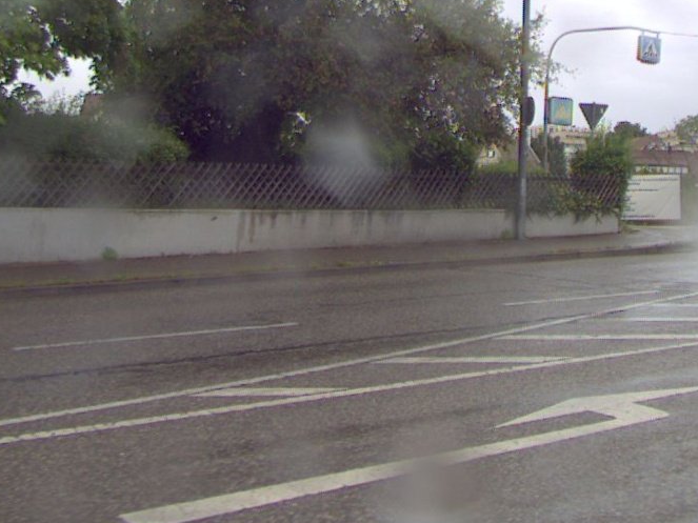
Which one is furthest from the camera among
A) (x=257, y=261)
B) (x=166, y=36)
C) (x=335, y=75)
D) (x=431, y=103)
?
(x=166, y=36)

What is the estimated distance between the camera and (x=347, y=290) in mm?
12554

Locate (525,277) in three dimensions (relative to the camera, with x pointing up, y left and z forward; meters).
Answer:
(-0.19, -2.45, 14.54)

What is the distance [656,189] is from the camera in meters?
42.1

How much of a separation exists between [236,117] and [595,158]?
327 inches

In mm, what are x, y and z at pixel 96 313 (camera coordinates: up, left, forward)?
(-501, 2595, 10679)

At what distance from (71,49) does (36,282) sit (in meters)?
3.96

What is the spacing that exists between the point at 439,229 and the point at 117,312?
10.8 meters

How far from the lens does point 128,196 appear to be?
16979mm

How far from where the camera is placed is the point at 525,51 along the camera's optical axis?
19261 millimetres

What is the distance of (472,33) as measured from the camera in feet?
63.5

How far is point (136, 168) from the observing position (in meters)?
16.3

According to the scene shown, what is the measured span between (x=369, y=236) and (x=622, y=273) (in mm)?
5632

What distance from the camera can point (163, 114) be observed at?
22.1 m

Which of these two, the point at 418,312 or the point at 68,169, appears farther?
the point at 68,169

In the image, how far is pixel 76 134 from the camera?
17423 mm

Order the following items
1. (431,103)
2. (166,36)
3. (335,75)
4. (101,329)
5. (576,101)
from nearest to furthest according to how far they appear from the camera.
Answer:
(101,329) < (335,75) < (431,103) < (166,36) < (576,101)

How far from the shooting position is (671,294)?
12.8 meters

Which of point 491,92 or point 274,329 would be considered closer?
point 274,329

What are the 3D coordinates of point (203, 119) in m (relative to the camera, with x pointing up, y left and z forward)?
(3.14, 3.36, 23.72)

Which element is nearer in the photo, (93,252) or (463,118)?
(93,252)

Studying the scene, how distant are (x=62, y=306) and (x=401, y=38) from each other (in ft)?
34.7

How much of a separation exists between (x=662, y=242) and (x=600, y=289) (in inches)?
323
